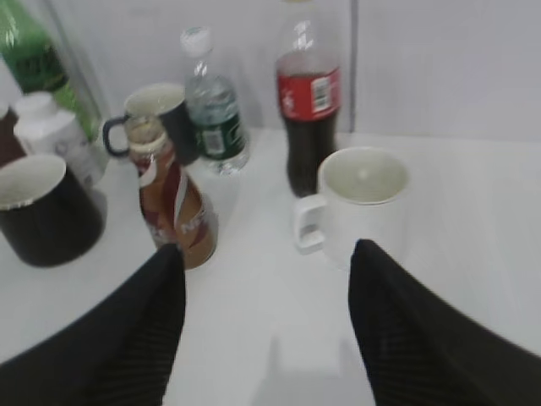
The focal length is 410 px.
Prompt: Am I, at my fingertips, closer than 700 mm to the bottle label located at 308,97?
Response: Yes.

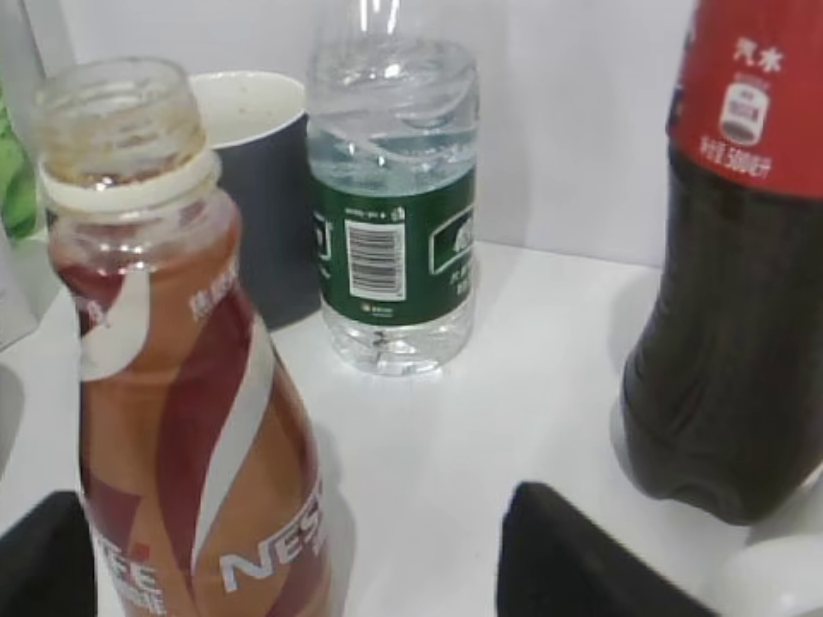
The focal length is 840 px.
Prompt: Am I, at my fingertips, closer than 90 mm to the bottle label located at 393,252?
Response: No.

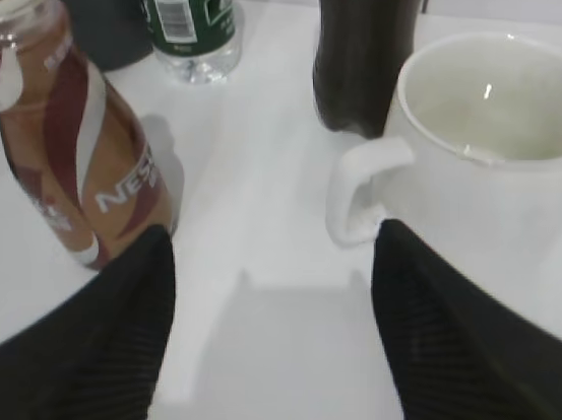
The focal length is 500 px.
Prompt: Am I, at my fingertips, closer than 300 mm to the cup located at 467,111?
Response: Yes.

